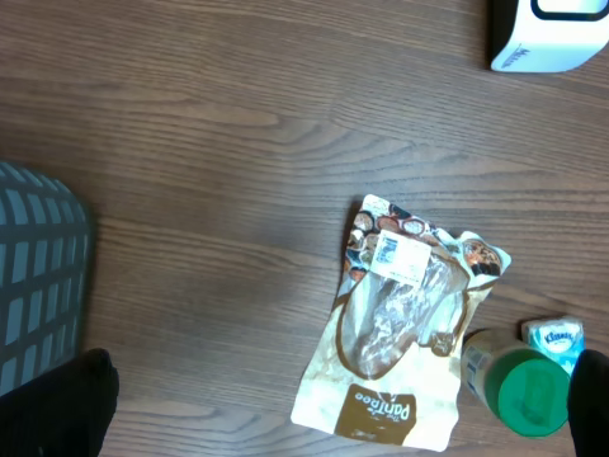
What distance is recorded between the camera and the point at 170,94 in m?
0.386

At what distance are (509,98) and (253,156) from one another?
257mm

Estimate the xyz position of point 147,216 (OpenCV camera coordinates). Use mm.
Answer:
(-145, -11, 390)

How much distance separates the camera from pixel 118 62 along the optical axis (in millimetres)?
384

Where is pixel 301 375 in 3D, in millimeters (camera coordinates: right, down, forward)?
(-3, 142, 400)

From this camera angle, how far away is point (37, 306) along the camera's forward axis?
277mm

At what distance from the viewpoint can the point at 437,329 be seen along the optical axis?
0.383 meters

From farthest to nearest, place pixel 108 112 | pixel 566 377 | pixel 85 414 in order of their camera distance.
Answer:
pixel 108 112
pixel 566 377
pixel 85 414

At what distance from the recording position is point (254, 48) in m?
0.387

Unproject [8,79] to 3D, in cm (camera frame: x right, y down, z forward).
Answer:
(-26.7, -13.5, 38.2)

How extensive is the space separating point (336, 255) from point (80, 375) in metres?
0.321

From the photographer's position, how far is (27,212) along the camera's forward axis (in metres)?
0.254

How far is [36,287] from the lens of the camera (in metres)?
0.273

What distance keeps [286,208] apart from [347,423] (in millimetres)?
212

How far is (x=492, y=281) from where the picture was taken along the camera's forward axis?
1.248ft

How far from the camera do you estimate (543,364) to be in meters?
0.319

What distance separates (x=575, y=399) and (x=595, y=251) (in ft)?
1.288

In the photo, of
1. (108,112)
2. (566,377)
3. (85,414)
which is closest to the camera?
(85,414)

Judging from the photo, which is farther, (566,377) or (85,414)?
(566,377)

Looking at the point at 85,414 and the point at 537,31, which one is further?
the point at 537,31

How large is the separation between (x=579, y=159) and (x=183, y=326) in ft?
1.387

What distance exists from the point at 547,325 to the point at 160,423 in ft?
1.250

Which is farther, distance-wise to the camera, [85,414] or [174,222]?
[174,222]
